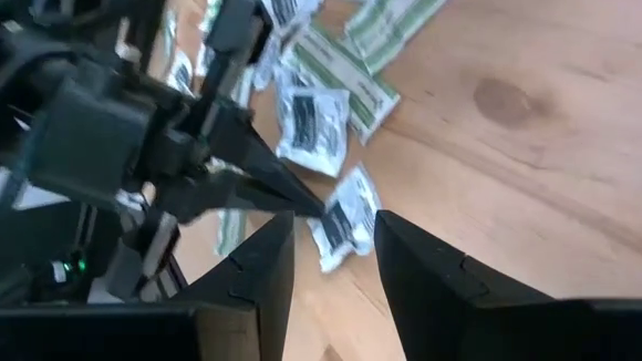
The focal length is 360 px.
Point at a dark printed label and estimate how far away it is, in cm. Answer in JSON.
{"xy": [304, 107], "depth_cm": 23.0}
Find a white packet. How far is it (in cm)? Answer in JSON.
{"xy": [341, 231], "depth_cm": 20.0}
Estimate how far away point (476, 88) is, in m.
0.156
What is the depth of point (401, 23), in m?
0.187
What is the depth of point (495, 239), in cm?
14.4
